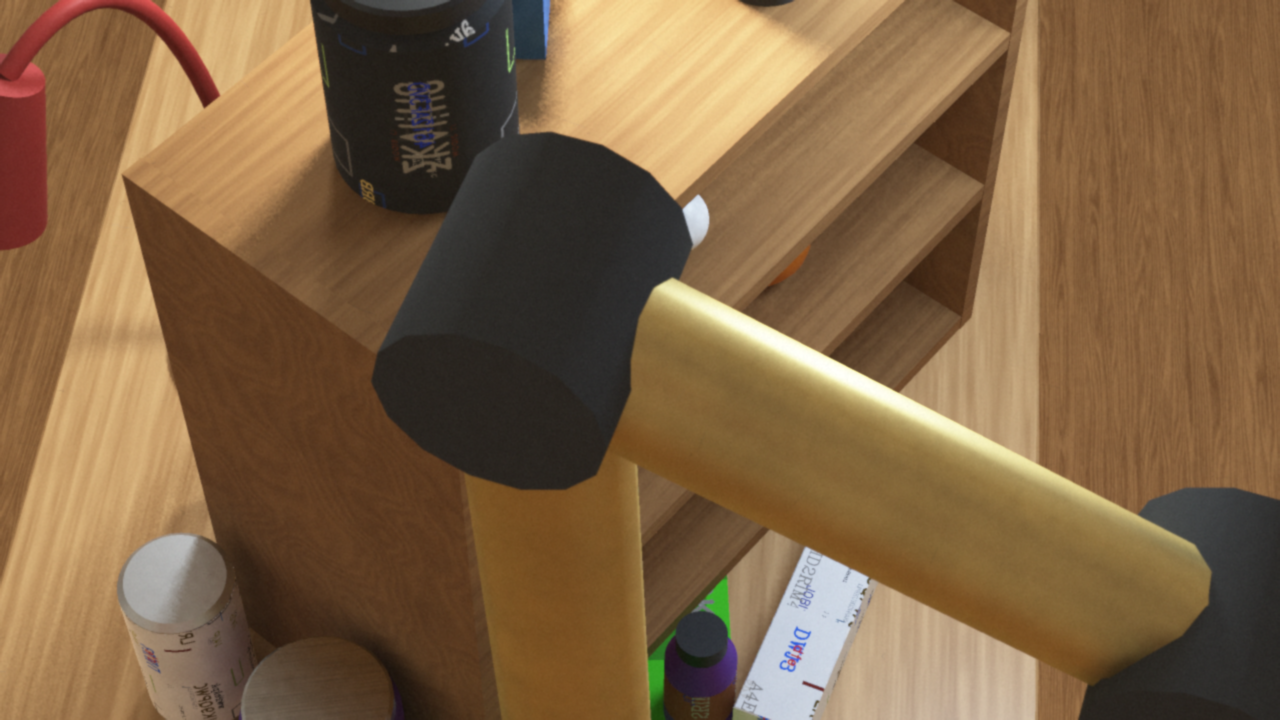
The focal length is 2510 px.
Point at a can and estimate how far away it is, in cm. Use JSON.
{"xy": [187, 626], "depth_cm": 139.6}
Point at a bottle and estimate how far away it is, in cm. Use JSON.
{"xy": [700, 670], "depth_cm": 143.0}
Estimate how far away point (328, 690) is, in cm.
136.1
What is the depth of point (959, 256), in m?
1.613
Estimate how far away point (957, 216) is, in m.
1.537
